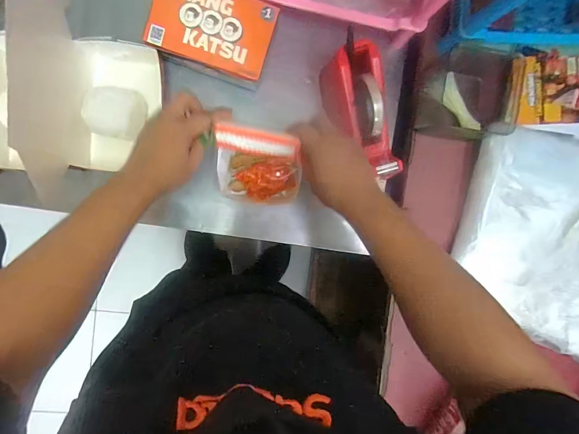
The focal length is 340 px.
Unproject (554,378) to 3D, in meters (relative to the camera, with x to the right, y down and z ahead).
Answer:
(0.203, 0.124, 0.272)

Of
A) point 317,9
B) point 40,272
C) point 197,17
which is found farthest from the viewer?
point 317,9

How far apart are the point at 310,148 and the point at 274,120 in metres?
0.18

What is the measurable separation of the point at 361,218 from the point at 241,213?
235 millimetres

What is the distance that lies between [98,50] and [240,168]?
10.76 inches

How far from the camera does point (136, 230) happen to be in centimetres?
114.0

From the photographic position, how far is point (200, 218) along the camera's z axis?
55.1cm

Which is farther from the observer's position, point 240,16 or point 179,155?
point 240,16

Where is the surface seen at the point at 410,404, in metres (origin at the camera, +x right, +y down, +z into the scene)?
(0.196, 0.306, 0.570)

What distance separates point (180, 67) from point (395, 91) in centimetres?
34.8

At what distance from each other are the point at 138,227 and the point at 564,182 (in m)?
1.11

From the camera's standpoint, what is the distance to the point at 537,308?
53.3 cm

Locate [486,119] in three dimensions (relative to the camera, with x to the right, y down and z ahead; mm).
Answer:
(311, -156, 556)

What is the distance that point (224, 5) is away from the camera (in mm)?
482

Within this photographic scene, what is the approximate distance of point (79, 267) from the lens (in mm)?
338

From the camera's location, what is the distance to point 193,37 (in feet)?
1.58

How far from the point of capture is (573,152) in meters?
0.56

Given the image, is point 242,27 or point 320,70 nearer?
point 242,27

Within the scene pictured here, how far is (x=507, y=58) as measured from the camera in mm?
515

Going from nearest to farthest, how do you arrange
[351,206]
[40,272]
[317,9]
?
[40,272] < [351,206] < [317,9]

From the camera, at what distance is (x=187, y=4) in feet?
1.56

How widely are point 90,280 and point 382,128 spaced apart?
41.7 centimetres

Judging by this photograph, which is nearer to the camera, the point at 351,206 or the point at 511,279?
the point at 351,206
